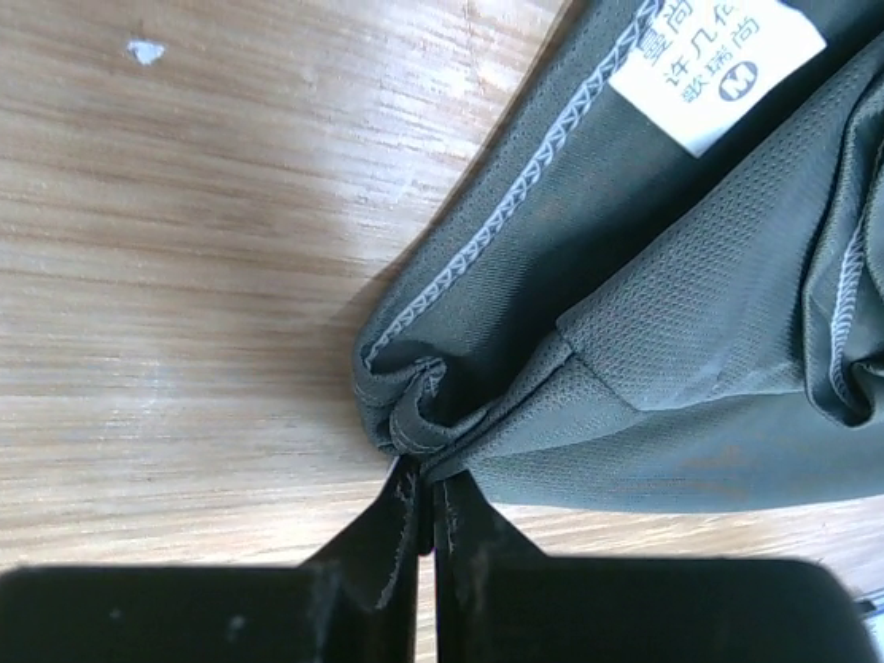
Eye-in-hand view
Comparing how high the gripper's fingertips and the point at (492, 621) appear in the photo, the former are higher.
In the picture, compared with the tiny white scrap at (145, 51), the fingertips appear lower.
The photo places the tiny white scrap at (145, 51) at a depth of 0.075 metres.
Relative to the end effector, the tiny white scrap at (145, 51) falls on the left.
